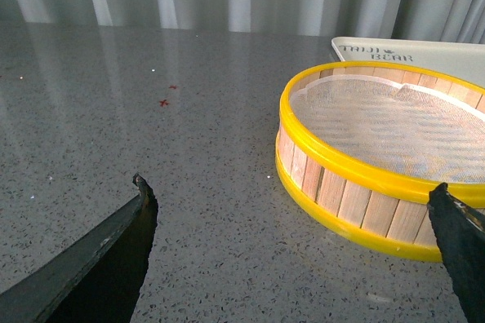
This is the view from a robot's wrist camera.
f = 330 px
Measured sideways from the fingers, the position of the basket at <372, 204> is 2.6 inches right.
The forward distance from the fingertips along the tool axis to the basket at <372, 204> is 3.4 inches.
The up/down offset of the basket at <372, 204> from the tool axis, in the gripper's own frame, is 3.2 inches down.
